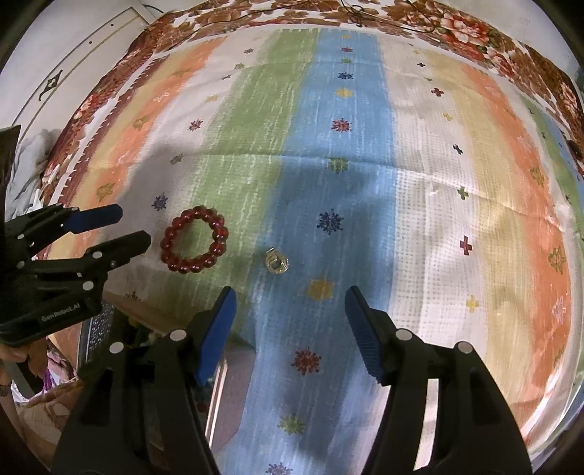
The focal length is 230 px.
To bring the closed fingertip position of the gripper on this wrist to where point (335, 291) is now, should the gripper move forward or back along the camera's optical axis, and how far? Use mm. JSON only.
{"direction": "forward", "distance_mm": 43}

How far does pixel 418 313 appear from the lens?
155mm

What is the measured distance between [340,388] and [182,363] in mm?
132

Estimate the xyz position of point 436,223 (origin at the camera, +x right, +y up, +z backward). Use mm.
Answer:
(135, 12, -178)

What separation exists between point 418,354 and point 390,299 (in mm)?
107

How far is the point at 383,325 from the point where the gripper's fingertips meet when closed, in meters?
0.06

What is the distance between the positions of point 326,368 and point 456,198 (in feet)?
0.67

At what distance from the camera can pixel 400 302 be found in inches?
6.31

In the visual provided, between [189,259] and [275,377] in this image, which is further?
[189,259]

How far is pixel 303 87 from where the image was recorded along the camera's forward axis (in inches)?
10.09

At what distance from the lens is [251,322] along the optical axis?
0.572 ft

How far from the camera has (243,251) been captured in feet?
0.64

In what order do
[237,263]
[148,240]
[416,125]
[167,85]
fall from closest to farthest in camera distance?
[148,240] < [237,263] < [416,125] < [167,85]

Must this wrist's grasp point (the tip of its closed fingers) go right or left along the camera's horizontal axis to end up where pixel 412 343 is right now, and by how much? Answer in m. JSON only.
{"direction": "right", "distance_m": 0.044}

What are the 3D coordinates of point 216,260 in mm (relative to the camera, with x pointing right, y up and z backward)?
(-69, -22, -195)

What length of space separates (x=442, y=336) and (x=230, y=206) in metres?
0.23

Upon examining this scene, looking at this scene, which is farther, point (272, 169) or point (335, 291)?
point (272, 169)

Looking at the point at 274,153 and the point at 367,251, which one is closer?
the point at 367,251

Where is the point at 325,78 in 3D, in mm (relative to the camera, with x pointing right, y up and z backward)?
(47, 224, -260)

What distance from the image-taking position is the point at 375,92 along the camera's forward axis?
240mm

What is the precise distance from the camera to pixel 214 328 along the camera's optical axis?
3.34 inches

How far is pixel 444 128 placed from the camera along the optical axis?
208 mm

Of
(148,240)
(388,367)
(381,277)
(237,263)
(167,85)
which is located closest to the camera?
(388,367)

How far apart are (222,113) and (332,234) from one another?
21.8 cm

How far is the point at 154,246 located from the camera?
20.7cm

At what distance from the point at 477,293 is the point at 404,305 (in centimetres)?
8.3

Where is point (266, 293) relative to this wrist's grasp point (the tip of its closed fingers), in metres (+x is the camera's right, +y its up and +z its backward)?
(-0.022, -0.011, -0.051)
